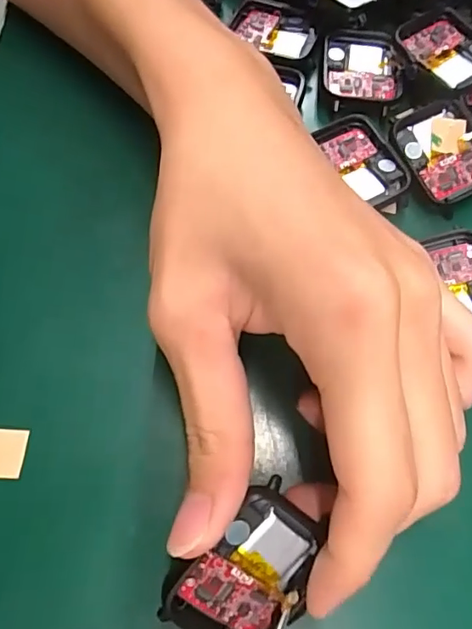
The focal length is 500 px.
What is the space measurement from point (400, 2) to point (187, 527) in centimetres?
23.6

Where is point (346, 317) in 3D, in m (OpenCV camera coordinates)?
(0.026, 0.001, 0.117)

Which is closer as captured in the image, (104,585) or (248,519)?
(248,519)

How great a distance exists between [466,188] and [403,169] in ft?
0.10

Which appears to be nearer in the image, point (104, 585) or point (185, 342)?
point (185, 342)

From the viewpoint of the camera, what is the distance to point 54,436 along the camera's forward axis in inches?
7.21

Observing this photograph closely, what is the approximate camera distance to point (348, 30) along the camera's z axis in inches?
8.84

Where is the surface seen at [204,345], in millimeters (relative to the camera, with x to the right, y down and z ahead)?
(-9, 8, 143)

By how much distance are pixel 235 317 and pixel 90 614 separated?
11.0cm

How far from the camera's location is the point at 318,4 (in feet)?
0.74

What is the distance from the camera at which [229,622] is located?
0.15m

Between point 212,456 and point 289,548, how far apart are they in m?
0.04

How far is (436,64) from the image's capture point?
211mm

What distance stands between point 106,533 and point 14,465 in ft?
0.13

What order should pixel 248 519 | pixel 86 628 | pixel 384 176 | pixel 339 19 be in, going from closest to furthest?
pixel 248 519
pixel 86 628
pixel 384 176
pixel 339 19

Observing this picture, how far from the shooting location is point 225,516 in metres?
0.14

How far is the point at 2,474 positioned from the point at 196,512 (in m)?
0.07

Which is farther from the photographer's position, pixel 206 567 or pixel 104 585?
pixel 104 585

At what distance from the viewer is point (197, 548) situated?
0.449ft

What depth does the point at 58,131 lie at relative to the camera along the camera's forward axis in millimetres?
218

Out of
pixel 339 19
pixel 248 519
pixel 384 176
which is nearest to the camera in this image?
pixel 248 519

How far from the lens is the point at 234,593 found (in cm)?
15.0

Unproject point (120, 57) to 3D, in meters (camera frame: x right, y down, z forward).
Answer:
(-0.043, -0.097, 0.184)
